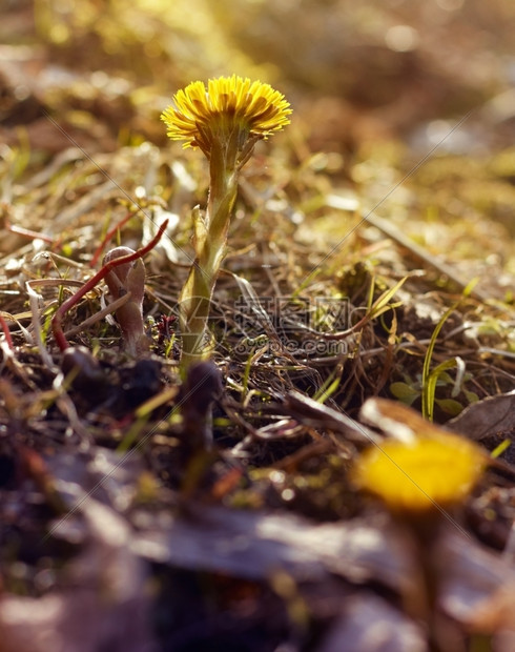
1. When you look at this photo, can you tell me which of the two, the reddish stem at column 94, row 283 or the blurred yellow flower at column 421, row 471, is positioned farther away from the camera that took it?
The reddish stem.
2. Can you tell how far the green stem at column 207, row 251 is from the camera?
21.0 cm.
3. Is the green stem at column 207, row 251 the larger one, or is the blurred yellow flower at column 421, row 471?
The green stem.
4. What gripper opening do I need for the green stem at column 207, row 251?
0.6 cm.
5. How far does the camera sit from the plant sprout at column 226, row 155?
21.4 cm.
